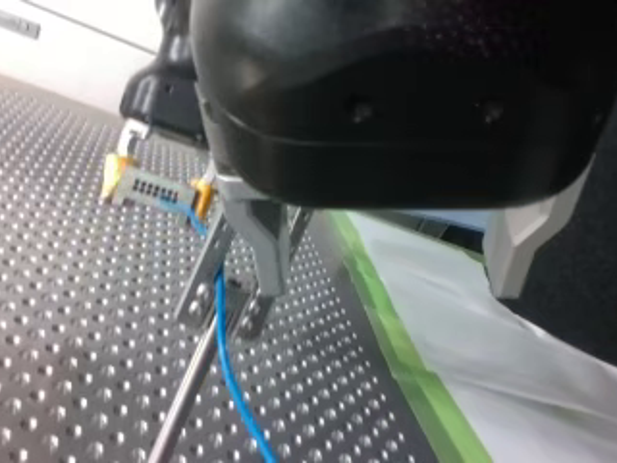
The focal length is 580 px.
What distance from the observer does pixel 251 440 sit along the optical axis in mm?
328

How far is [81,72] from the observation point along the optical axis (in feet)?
3.916

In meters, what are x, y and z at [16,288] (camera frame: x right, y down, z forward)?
(-0.179, 0.035, 0.373)

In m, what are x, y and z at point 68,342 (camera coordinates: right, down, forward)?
(-0.138, 0.064, 0.348)

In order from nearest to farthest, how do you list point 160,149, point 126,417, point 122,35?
point 126,417 → point 160,149 → point 122,35

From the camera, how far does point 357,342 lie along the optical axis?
1.598ft

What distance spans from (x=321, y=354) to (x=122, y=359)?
0.508ft

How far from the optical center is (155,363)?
357 mm

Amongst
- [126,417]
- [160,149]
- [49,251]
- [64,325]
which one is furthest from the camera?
[160,149]

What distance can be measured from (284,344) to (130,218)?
190 mm

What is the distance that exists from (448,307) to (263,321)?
1.634 ft

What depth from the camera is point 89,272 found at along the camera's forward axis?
16.59 inches

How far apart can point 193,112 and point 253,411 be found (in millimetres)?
183

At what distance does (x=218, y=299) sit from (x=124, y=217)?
34.4cm

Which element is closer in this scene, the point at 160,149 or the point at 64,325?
the point at 64,325

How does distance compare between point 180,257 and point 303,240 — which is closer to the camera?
point 180,257

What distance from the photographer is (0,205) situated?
45.9 cm

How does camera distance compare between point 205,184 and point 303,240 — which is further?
point 303,240

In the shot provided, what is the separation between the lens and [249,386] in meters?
0.373

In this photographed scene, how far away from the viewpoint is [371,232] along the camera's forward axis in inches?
31.86

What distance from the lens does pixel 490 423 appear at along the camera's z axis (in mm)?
454

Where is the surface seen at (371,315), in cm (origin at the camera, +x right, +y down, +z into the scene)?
(5.9, 7.9, 54.8)
